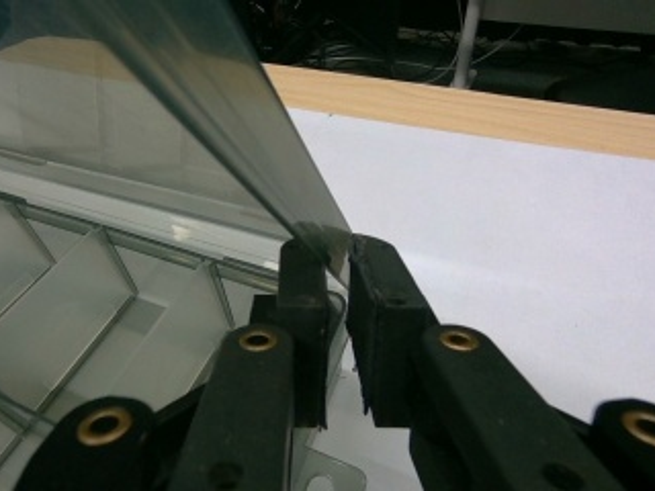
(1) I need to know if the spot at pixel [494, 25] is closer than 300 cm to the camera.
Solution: yep
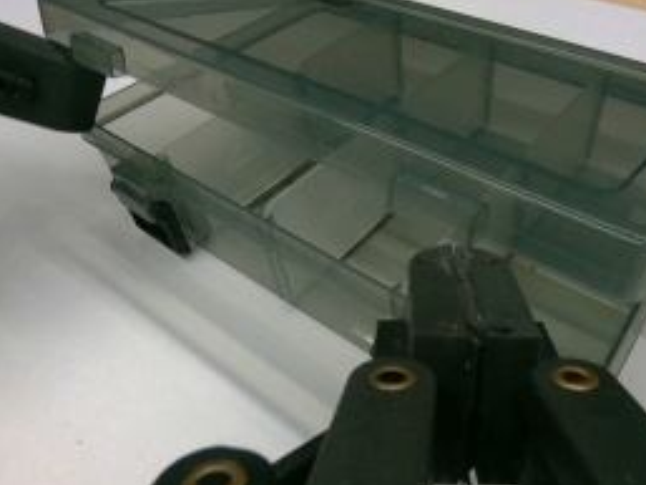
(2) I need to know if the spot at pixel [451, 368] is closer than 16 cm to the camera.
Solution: yep
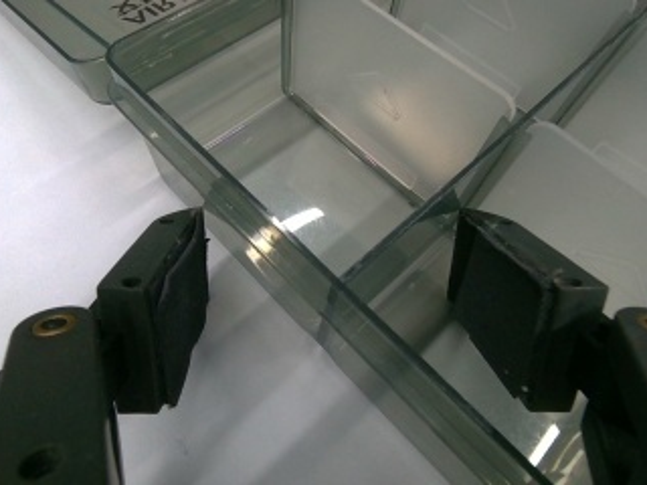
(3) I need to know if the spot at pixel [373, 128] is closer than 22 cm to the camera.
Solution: yep
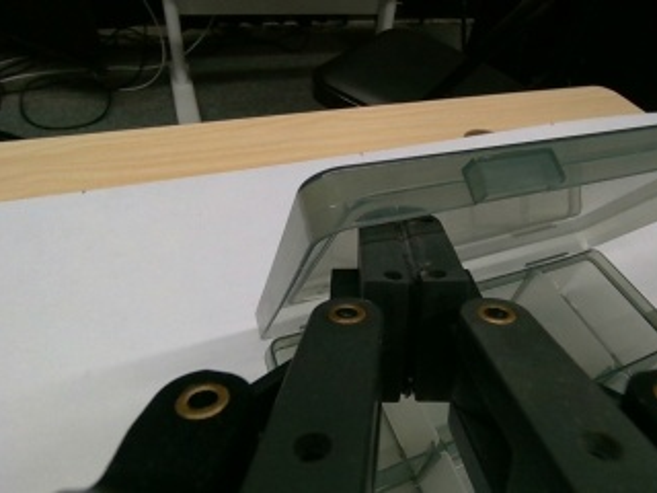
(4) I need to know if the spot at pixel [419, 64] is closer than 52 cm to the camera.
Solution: nope
